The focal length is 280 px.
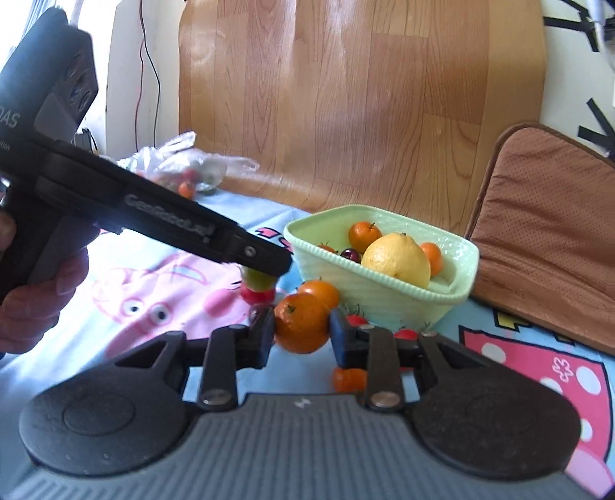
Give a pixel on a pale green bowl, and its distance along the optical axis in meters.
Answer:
[384,292], 0.199 meters

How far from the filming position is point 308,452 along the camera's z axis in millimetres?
41

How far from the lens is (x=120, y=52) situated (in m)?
0.523

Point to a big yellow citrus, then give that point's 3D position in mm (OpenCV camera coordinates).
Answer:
[396,259], at (78, 11, 224)

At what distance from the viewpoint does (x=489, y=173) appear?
335 mm

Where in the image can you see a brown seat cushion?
(549,239)

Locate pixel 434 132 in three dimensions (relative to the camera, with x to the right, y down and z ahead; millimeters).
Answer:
(197, -168, 365)

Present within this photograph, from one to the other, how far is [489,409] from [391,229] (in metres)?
0.320

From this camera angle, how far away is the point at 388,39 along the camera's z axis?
12.92 inches

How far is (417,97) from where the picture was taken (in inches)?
13.74

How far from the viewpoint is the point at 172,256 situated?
289 millimetres

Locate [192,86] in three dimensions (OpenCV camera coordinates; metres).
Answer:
(-0.256, -0.383, 0.575)

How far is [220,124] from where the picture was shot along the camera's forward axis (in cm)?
57.9

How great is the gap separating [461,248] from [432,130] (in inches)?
7.38

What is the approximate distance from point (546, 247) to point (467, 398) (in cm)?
41.7

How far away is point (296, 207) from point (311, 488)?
17.96 inches

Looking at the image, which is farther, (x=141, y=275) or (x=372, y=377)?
(x=141, y=275)

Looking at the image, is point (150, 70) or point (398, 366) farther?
point (150, 70)

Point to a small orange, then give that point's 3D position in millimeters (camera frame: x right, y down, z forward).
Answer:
(348, 378), at (27, 75, 150)

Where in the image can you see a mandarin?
(302, 323)

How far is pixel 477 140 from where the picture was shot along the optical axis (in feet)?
1.099

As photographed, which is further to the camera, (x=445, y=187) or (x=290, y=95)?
(x=290, y=95)
